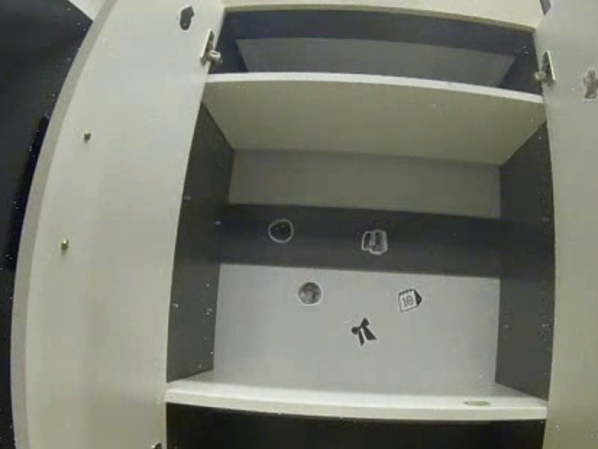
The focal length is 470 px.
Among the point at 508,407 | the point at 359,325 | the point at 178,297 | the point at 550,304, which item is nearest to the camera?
the point at 508,407

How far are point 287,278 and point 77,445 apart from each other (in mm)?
510

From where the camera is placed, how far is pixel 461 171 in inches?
30.79

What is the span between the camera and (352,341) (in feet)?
2.383

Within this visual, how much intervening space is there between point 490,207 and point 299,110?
375mm

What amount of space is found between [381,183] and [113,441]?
23.99 inches

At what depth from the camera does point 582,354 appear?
1.254 feet

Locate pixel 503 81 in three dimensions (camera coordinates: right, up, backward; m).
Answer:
(0.334, 0.294, -0.720)

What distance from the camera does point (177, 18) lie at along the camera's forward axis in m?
0.456

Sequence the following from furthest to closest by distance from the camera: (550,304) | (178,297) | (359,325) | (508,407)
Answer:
(359,325), (178,297), (550,304), (508,407)

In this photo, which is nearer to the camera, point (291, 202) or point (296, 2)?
point (296, 2)

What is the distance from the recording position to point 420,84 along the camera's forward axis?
561 millimetres

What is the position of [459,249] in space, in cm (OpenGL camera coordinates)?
(26.6, -4.3, -74.8)

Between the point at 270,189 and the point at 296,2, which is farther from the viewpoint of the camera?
the point at 270,189

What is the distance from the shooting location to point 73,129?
29.0 cm

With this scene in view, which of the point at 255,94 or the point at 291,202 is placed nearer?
the point at 255,94

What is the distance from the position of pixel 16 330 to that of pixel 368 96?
511 millimetres

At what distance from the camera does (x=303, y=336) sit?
734 millimetres

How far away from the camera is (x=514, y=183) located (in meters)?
0.686

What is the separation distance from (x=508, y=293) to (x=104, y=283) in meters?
0.580

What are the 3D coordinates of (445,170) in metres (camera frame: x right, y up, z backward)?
(0.248, 0.113, -0.784)

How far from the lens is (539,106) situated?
544mm

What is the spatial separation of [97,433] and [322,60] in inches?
27.23
